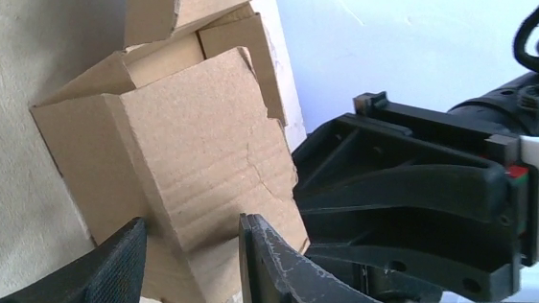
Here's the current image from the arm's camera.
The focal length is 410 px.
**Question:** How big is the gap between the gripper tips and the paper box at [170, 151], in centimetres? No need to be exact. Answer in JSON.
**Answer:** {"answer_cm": 3}

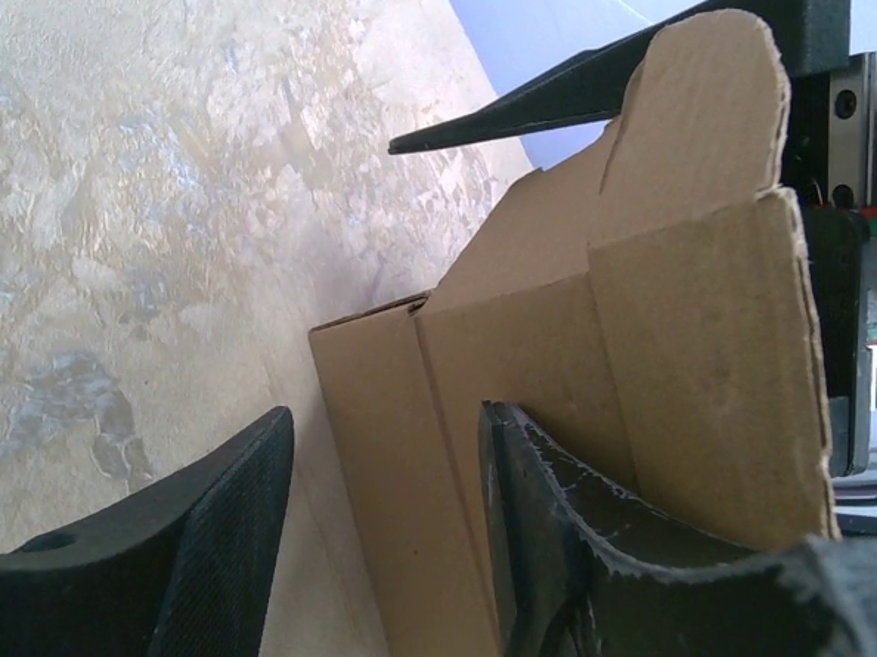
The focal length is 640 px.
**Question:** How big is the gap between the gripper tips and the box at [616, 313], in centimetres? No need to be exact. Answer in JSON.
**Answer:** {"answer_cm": 6}

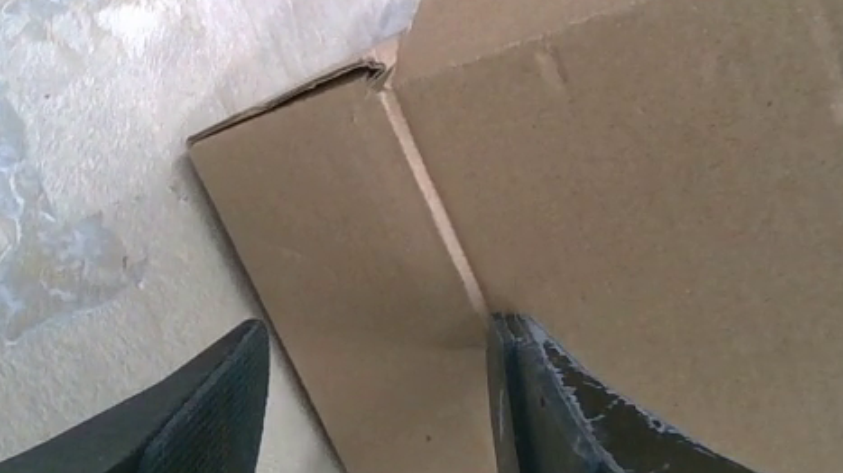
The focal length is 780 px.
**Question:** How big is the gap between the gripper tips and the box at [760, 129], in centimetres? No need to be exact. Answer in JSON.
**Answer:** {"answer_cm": 7}

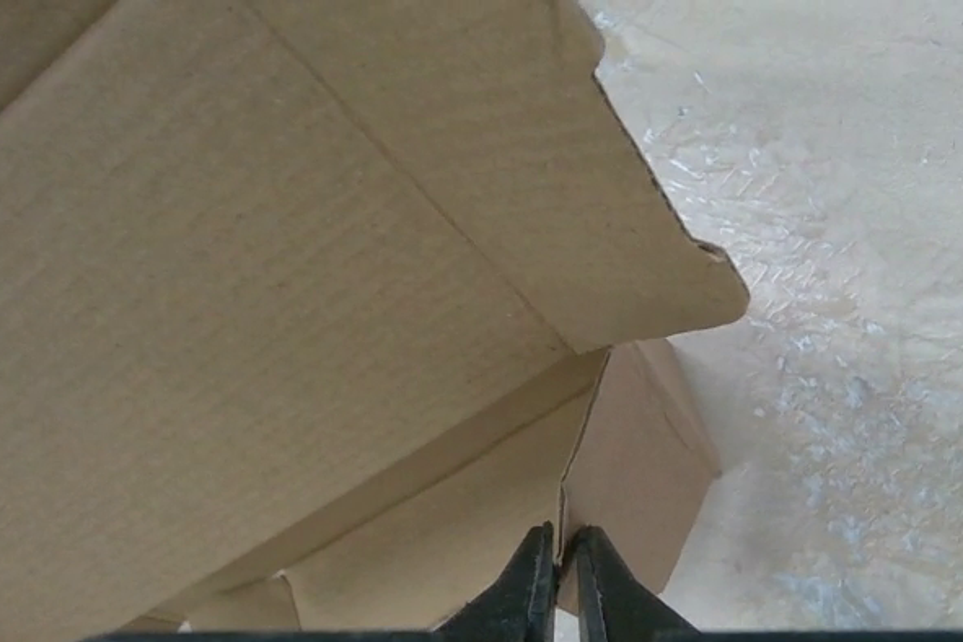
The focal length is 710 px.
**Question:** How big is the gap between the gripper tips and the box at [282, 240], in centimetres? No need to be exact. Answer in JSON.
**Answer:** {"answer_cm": 8}

